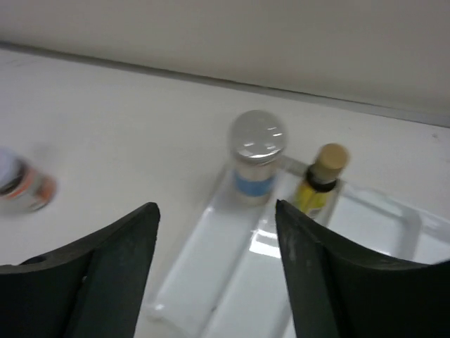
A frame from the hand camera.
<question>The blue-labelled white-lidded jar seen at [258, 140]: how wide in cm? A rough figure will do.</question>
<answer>5 cm</answer>
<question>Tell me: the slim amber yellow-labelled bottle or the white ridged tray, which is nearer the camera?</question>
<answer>the slim amber yellow-labelled bottle</answer>
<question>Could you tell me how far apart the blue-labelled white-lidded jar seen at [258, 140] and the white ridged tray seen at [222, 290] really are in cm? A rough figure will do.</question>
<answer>20 cm</answer>
